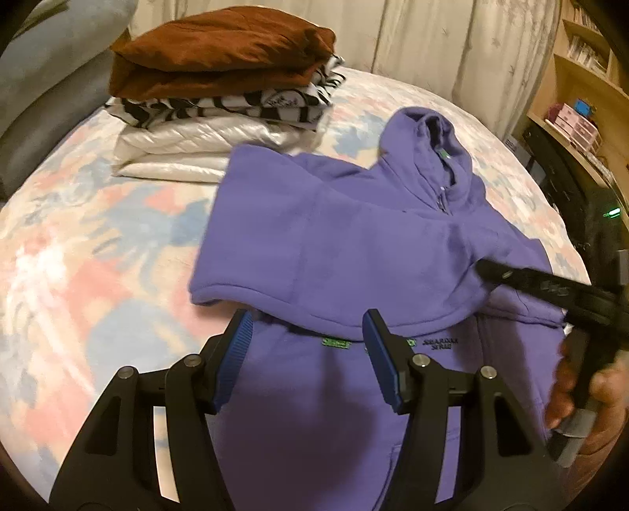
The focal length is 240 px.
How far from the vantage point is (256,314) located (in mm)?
189

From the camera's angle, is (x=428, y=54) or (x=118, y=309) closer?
(x=118, y=309)

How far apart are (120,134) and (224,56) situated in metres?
0.209

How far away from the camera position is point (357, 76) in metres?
0.825

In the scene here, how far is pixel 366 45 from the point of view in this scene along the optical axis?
3.231 ft

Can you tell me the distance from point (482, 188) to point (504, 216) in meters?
0.120

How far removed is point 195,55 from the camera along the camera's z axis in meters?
0.173

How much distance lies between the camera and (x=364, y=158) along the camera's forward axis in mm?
399

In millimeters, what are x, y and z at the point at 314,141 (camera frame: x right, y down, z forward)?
(6, -167, 355)

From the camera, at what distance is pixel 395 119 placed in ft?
1.482

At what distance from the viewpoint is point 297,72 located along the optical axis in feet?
0.708

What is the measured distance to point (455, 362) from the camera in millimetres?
187

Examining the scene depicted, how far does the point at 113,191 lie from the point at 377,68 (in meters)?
1.445

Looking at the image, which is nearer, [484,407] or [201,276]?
[484,407]

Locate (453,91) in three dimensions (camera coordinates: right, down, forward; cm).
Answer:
(91.8, -100.8, 111.5)

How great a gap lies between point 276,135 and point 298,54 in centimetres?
10.3

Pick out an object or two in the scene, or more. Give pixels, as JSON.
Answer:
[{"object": "floral bedspread", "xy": [98, 244]}, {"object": "purple zip hoodie", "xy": [354, 244]}, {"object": "grey pillow", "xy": [47, 87]}]

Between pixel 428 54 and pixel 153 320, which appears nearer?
pixel 153 320
